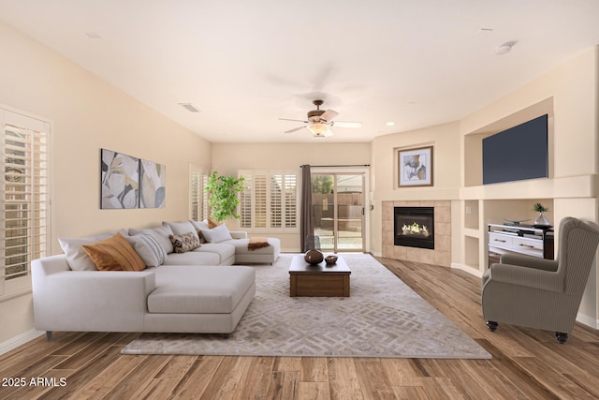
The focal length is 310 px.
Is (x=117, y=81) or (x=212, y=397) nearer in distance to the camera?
(x=212, y=397)

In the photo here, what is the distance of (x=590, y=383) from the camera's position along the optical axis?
2.21 metres

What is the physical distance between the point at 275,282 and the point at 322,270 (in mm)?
1031

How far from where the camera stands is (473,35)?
2867mm

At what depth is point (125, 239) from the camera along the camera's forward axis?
370 centimetres

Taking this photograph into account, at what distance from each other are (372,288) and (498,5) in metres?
3.54

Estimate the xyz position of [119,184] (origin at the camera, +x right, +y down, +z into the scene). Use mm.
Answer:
(-2491, -220, 4293)

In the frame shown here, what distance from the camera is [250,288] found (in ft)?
12.0

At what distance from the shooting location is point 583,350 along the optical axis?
8.82 ft

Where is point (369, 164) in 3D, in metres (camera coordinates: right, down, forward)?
(1.79, -0.91, 7.98)

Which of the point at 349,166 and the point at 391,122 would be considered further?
the point at 349,166

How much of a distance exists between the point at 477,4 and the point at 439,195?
4.35 m

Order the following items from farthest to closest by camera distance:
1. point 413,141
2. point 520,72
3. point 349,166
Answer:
1. point 349,166
2. point 413,141
3. point 520,72

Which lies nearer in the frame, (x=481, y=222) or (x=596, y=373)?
(x=596, y=373)

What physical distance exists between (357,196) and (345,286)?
4.22m

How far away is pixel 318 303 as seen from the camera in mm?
3867

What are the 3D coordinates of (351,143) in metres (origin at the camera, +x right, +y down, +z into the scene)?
(1.35, -1.46, 8.06)

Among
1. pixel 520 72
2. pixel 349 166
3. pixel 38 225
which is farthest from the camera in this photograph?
pixel 349 166

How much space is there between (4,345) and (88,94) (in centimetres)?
274

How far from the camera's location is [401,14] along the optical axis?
101 inches

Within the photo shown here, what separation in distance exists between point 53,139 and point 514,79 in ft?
17.8

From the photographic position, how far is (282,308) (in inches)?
144

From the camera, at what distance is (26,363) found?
2484mm
